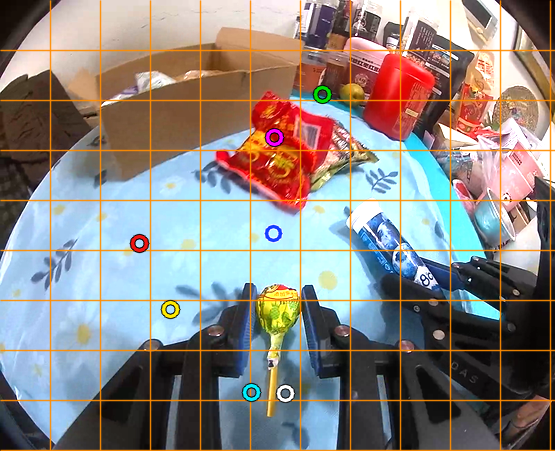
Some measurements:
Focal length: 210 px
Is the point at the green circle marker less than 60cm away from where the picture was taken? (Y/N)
Y.
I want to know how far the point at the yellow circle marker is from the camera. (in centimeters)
The point at the yellow circle marker sits about 12cm away.
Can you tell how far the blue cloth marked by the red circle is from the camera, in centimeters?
Roughly 14cm.
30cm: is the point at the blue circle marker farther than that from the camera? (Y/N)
N.
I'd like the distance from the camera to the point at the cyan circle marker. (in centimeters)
Depth: 10cm.
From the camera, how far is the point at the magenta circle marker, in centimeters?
Depth: 17cm.
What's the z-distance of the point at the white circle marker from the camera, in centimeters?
The camera is 10cm from the point at the white circle marker.
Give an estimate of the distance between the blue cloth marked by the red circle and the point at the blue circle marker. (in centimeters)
Around 11cm, point to point.
